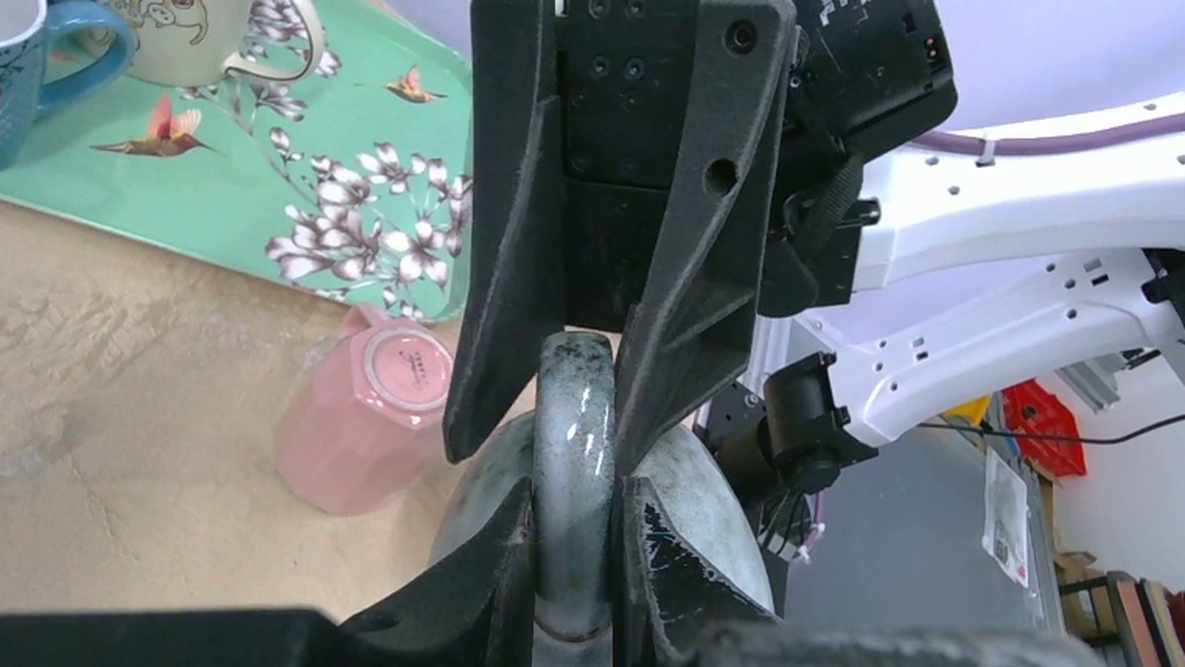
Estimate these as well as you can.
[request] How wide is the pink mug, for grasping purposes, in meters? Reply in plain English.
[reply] To fit around the pink mug, the fingers should spread 0.070 metres.
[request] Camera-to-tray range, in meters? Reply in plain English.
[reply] Along the camera's viewing axis, the tray is 0.467 metres out.
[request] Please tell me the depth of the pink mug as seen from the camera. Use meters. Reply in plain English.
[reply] The distance from the camera to the pink mug is 0.320 metres.
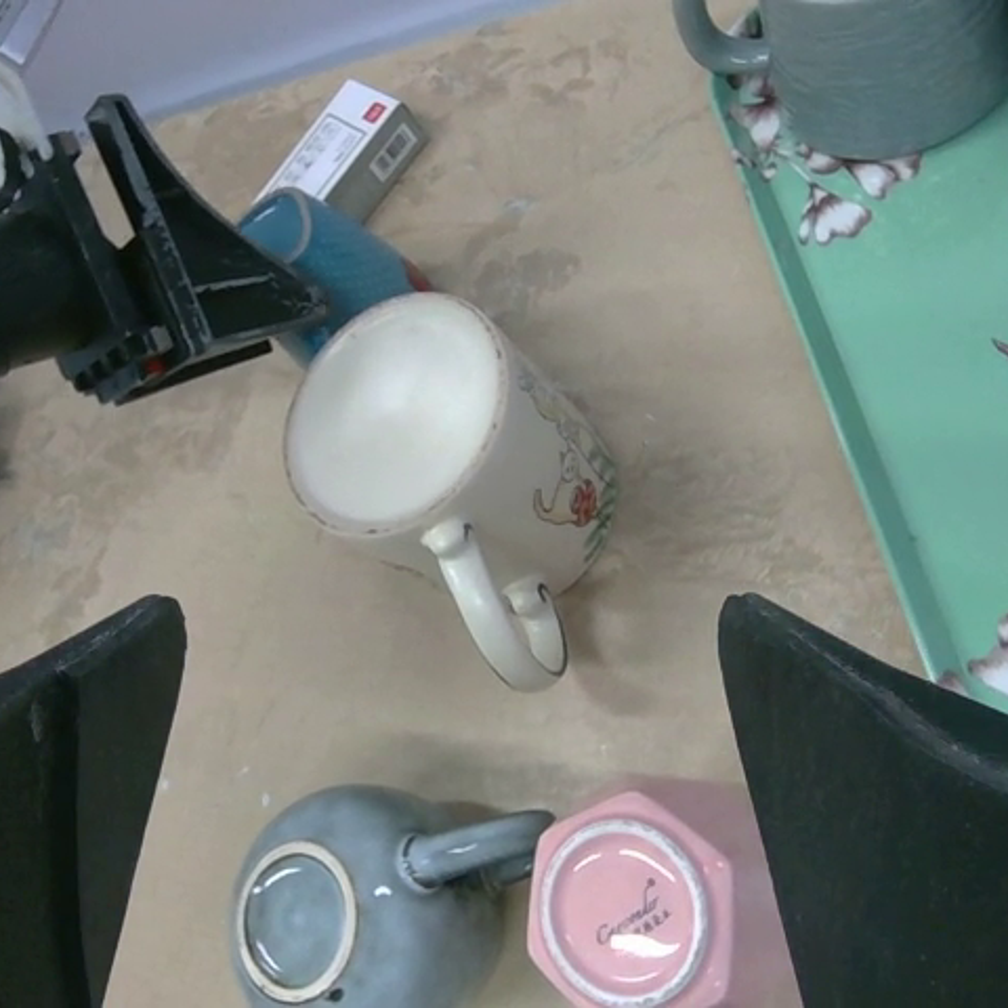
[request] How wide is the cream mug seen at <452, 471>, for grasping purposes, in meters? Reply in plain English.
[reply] To fit around the cream mug seen at <452, 471>, the fingers should spread 0.091 metres.
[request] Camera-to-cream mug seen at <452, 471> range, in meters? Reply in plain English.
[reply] Along the camera's viewing axis, the cream mug seen at <452, 471> is 0.319 metres out.
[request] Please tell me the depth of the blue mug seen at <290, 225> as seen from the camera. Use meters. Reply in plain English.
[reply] The distance from the camera to the blue mug seen at <290, 225> is 0.417 metres.
